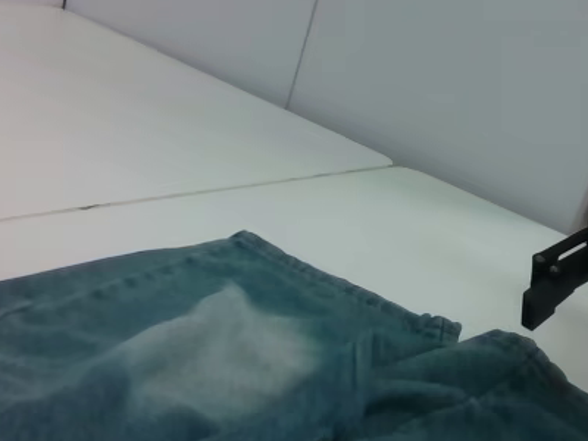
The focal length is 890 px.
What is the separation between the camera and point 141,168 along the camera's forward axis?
75.6 cm

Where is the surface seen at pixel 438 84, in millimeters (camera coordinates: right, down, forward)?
(166, -157, 1022)

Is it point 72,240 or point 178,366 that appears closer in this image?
point 178,366

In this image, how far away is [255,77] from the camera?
1164 mm

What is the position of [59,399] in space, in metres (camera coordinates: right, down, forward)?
(-0.091, 0.070, 0.358)

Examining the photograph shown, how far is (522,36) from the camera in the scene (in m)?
0.96

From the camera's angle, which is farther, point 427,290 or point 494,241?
point 494,241

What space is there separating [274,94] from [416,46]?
21.1 centimetres

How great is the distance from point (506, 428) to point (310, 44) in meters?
0.73

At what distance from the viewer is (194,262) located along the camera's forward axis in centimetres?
58.8

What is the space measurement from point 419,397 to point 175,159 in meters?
0.41

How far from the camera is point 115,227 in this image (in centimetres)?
62.1

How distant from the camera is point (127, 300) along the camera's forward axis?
51.0cm

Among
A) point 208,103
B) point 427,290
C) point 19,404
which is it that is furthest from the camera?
point 208,103

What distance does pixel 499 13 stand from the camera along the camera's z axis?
970 millimetres

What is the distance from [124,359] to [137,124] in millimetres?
500

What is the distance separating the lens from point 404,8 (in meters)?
1.03

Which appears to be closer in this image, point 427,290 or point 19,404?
point 19,404

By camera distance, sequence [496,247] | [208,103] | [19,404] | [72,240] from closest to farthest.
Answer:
[19,404]
[72,240]
[496,247]
[208,103]

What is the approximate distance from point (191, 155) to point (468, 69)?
35.4 centimetres

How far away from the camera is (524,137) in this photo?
975 millimetres

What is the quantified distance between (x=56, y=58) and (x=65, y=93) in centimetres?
14.6

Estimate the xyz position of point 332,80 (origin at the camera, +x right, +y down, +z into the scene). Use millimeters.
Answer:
(48, -173, 1099)
